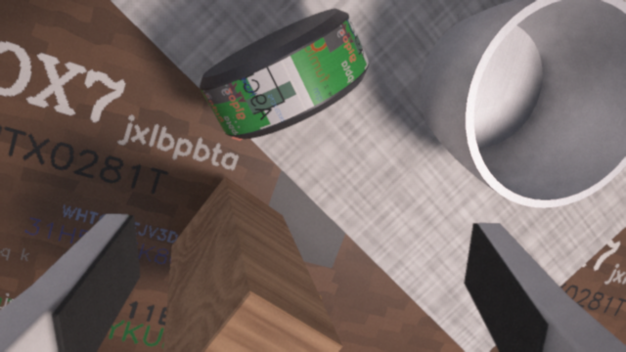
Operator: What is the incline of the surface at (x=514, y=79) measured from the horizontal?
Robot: 0°
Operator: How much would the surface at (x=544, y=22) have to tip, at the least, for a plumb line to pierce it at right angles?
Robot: 79°
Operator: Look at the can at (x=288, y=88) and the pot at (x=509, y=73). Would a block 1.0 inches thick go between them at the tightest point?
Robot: yes
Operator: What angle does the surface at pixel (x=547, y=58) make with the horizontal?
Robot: 77°
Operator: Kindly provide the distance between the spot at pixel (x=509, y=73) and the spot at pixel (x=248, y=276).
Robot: 9.4 inches
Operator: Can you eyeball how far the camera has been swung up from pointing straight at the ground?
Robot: 21°
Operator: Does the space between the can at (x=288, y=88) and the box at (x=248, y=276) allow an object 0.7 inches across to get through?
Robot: yes
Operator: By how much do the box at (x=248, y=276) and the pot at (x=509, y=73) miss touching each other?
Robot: 4.1 inches
